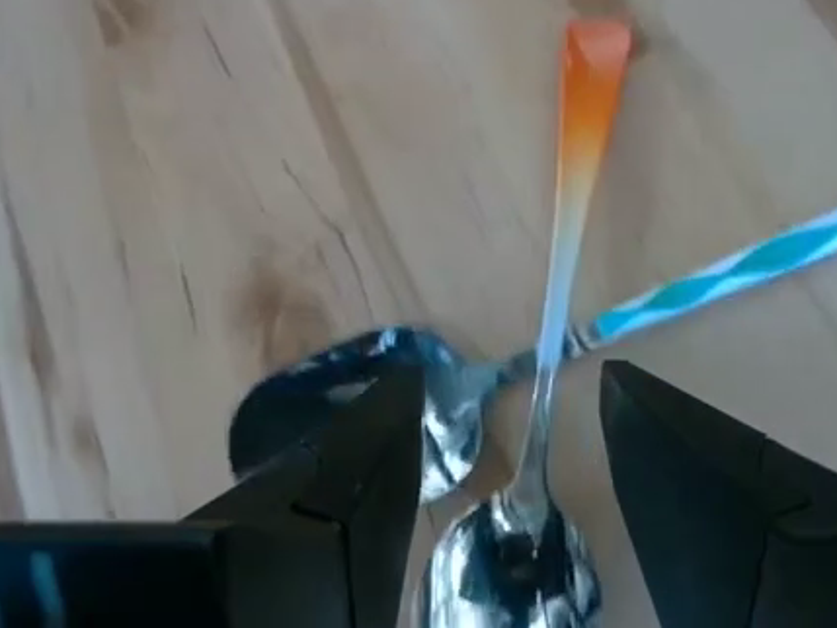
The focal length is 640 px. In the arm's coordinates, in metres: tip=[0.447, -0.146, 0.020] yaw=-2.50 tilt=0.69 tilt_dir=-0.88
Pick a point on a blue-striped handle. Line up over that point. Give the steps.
Blue-striped handle: at (808, 246)
Going straight down, the gripper lands at: (514, 415)
Error right in the picture ≈ 0.066 m
Error up in the picture ≈ 0.036 m
Picture right, in the arm's axes = (cos(yaw), sin(yaw)) = (cos(-2.50), sin(-2.50)) = (-0.801, -0.598)
Picture up, in the arm's axes = (-sin(yaw), cos(yaw)) = (0.598, -0.801)
Move = error right · picture right + error up · picture up = 0.066 · (-0.801, -0.598) + 0.036 · (0.598, -0.801) = (-0.031, -0.068) m
Target = tip + move = (0.447, -0.146) + (-0.031, -0.068) = (0.416, -0.214) m
Length of the move = √((-0.031)² + (-0.068)²) = 0.075 m
Lined up already (within 0.02 m)? 0.075 ≥ 0.02, so no
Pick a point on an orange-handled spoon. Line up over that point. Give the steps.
Orange-handled spoon: at (558, 297)
Going straight down, the gripper lands at: (514, 415)
Error right in the picture ≈ 0.011 m
Error up in the picture ≈ 0.026 m
Picture right, in the arm's axes = (cos(yaw), sin(yaw)) = (cos(-2.50), sin(-2.50)) = (-0.801, -0.598)
Picture up, in the arm's axes = (-sin(yaw), cos(yaw)) = (0.598, -0.801)
Move = error right · picture right + error up · picture up = 0.011 · (-0.801, -0.598) + 0.026 · (0.598, -0.801) = (0.007, -0.027) m
Target = tip + move = (0.447, -0.146) + (0.007, -0.027) = (0.454, -0.173) m
Length of the move = √(0.007² + (-0.027)²) = 0.028 m
Lined up already (within 0.02 m)? 0.028 ≥ 0.02, so no
